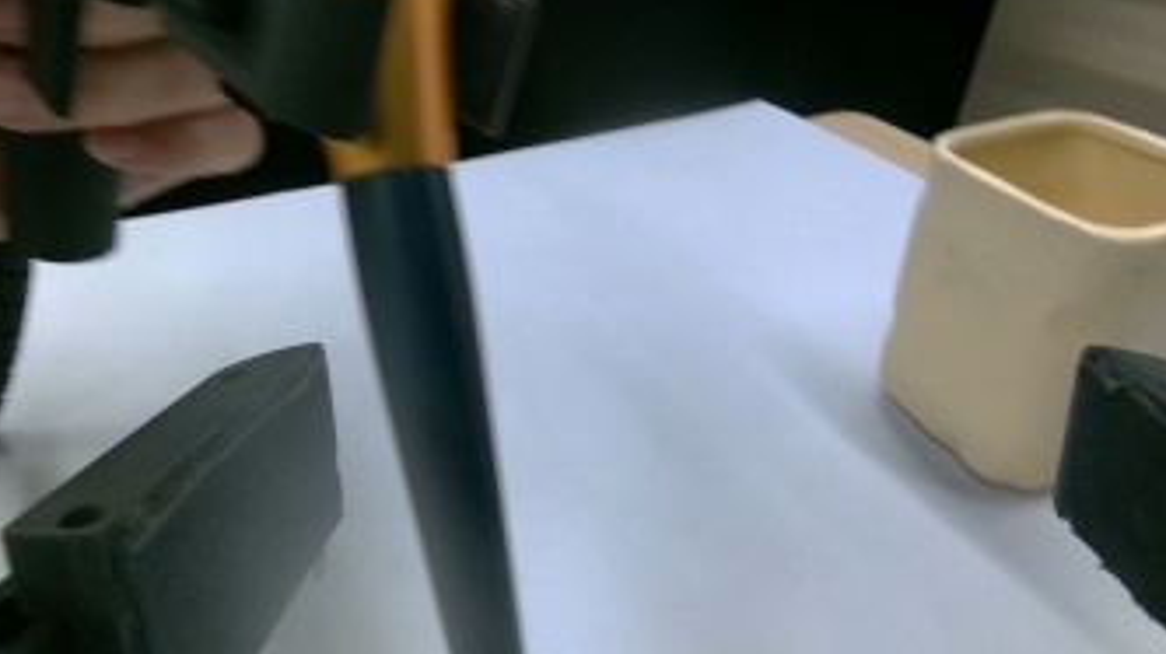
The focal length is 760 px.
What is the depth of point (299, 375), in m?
0.082
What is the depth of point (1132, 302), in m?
0.221
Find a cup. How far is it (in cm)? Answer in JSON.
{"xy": [1087, 225], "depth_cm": 21.1}
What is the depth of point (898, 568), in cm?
24.8
